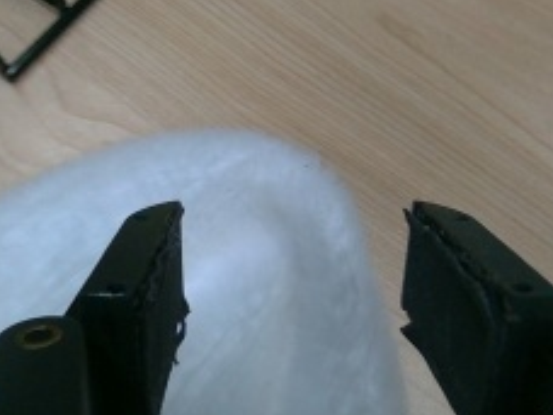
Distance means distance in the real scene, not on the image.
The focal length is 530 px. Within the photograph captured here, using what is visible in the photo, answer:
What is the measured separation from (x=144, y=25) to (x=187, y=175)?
0.215 feet

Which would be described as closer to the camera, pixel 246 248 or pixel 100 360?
pixel 100 360

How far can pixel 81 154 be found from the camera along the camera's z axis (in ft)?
0.606

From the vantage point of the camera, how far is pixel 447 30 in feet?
0.709

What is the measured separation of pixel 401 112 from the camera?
20.2 centimetres

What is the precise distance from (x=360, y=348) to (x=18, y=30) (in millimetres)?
172

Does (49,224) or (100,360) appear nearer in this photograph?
(100,360)

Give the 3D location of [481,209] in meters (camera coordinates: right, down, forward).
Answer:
(0.074, 0.001, 0.194)

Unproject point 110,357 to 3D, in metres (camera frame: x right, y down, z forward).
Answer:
(-0.023, 0.020, 0.070)

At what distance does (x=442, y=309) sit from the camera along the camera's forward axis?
8.9 cm

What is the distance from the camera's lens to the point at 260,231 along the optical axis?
183mm

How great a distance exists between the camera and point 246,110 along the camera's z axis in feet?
0.644

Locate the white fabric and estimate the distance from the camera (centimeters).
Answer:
[272,319], 17.4 centimeters

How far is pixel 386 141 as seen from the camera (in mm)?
198

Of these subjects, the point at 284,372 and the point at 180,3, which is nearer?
the point at 284,372

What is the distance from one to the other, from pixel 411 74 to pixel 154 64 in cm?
9.9

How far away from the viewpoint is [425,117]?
203 mm

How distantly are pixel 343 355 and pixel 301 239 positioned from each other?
1.61 inches
